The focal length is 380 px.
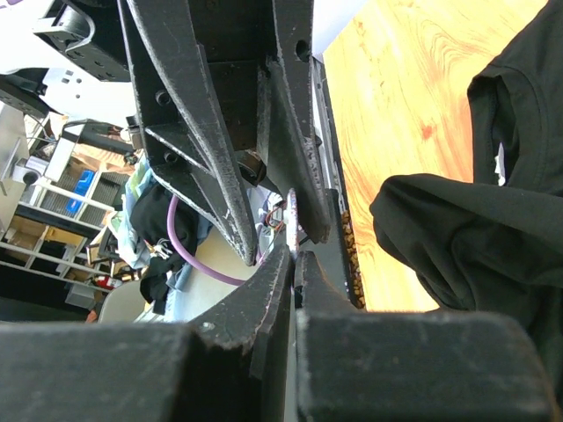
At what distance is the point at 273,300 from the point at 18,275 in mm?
4786

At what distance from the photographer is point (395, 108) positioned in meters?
0.424

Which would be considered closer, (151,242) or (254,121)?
(254,121)

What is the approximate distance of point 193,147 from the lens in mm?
167

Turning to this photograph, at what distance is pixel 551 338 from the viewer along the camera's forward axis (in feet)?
0.638

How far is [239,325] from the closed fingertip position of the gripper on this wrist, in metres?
0.076

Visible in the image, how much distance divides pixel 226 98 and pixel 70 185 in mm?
4288

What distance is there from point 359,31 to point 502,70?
351mm

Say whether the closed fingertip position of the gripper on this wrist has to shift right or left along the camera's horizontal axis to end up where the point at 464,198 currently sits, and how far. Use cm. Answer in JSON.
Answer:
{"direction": "right", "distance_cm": 9.1}

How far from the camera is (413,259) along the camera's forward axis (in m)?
0.204

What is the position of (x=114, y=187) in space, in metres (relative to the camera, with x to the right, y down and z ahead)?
(-1.698, -0.241, 3.995)

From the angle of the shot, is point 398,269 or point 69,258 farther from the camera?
point 69,258

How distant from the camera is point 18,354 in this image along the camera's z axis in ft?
0.114

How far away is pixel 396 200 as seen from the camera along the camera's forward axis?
8.23 inches

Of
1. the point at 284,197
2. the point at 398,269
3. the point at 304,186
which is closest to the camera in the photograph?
the point at 304,186

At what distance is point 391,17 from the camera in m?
0.513

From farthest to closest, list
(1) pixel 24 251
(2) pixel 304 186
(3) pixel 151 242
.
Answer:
(1) pixel 24 251 → (3) pixel 151 242 → (2) pixel 304 186

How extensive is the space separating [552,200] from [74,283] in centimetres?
461.0

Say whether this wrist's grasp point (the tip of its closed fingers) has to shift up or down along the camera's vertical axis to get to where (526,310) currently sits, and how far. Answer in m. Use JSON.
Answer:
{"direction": "down", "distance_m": 0.039}

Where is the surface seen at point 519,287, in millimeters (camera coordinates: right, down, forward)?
(135, 44, 204)

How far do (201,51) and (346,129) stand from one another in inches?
14.81

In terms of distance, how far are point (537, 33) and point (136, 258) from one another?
737mm

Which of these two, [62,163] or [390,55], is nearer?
[390,55]

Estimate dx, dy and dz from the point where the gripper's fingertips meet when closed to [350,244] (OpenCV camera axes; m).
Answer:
(0.071, 0.020, 0.261)

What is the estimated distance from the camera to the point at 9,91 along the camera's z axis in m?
0.444

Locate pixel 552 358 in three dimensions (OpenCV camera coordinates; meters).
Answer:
(0.146, 0.079, 0.191)

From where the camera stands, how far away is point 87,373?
0.108 ft
